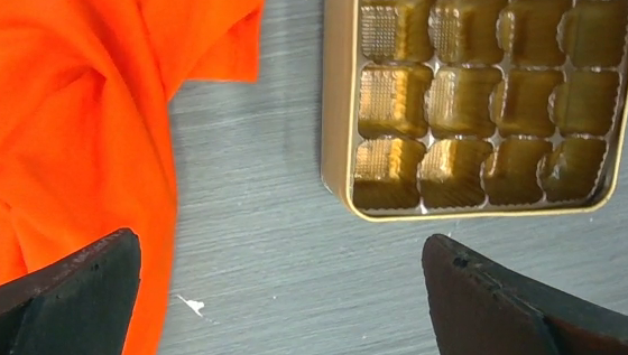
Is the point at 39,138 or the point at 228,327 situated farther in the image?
the point at 228,327

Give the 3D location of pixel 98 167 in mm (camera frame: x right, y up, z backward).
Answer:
(-117, 5, -255)

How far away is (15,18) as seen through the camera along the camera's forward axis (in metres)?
0.25

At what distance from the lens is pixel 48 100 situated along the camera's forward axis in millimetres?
245

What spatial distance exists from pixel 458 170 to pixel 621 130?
0.10 meters

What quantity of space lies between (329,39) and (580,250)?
26.7cm

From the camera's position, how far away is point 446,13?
300 millimetres

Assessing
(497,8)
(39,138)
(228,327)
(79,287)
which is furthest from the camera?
(228,327)

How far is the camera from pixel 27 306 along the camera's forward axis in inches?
3.35

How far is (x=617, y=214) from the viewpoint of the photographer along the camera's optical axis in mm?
398

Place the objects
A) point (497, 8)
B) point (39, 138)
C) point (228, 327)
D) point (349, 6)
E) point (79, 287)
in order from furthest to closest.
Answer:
point (228, 327) → point (497, 8) → point (349, 6) → point (39, 138) → point (79, 287)

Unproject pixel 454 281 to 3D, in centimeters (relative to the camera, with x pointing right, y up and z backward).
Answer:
(3.5, -2.6, -12.1)

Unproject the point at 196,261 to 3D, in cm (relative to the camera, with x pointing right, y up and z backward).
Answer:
(-8.0, -5.7, -32.6)

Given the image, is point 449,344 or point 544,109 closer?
point 449,344

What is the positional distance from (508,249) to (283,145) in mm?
196

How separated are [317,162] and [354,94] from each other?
0.07m

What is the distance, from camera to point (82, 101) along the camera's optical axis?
253 mm

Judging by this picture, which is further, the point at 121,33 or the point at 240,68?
the point at 240,68

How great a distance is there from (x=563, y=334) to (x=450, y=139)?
0.25 m

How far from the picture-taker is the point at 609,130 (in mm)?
317

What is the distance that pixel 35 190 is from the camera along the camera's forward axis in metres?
0.23

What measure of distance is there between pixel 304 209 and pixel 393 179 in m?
0.06

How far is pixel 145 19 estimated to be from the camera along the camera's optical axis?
0.27 m
